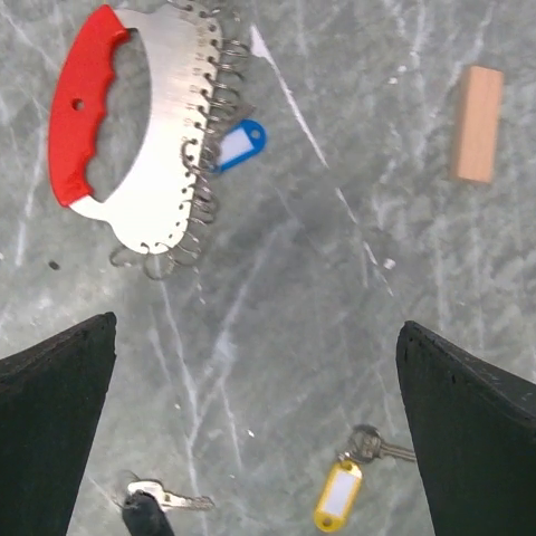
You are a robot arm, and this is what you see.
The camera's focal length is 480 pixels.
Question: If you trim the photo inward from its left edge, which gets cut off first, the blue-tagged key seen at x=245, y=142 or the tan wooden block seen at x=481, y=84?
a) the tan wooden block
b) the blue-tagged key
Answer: b

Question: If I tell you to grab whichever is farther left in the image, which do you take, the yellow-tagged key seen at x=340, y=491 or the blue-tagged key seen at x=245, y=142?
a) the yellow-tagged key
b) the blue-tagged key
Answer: b

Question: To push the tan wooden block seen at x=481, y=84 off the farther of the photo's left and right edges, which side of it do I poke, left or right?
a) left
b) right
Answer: b

